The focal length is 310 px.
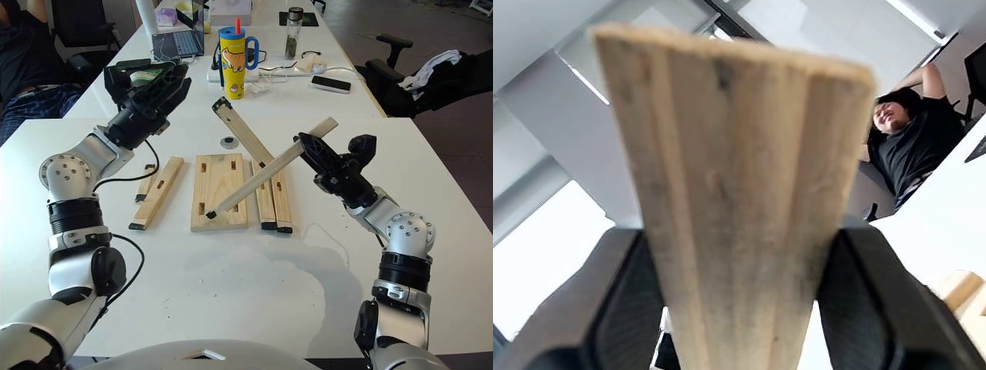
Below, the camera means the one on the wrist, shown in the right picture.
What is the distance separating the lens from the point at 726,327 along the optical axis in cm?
8.7

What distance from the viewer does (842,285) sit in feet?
0.238

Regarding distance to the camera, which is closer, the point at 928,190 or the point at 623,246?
the point at 623,246

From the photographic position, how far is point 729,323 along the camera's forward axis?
0.086 m

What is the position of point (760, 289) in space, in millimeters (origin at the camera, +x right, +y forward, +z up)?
(5, 79, -27)

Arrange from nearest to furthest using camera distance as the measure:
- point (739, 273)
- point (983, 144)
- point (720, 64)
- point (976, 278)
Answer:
point (720, 64), point (739, 273), point (976, 278), point (983, 144)

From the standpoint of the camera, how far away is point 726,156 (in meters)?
0.064

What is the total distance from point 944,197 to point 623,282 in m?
0.780

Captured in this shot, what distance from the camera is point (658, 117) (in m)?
0.061

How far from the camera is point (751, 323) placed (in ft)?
0.280

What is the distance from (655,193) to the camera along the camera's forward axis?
0.069 m

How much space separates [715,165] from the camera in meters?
0.065

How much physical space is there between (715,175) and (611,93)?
0.083ft

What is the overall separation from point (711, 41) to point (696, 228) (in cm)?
3.9

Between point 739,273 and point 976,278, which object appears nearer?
point 739,273

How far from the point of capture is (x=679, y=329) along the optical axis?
9.1 centimetres

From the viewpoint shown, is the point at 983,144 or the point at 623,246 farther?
the point at 983,144

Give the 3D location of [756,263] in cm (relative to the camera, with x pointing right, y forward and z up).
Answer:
(0.4, 7.5, -1.9)

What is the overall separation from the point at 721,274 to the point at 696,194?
0.076 ft

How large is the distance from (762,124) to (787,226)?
2.5 centimetres

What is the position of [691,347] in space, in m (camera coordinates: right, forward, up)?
(-0.015, 0.094, -0.051)

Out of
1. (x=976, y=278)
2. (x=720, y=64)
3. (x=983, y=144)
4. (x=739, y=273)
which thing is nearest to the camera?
(x=720, y=64)
